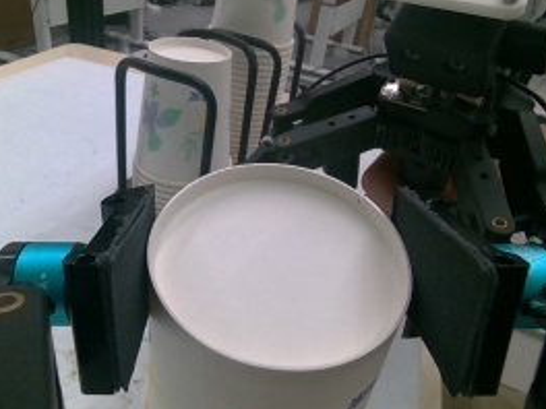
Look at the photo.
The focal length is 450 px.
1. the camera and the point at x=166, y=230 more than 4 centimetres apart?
yep
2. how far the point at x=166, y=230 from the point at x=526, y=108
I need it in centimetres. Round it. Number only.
17
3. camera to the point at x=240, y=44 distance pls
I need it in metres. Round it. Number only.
0.31
